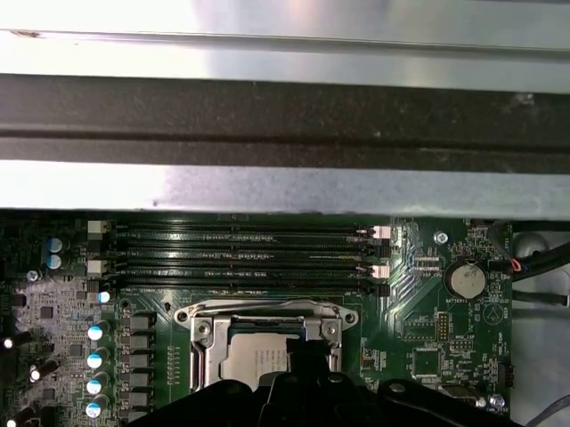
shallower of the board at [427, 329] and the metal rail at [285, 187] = metal rail
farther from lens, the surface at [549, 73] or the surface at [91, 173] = surface at [549, 73]
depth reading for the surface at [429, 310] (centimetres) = 20
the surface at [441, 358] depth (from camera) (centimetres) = 20
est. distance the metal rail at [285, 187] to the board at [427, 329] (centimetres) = 19
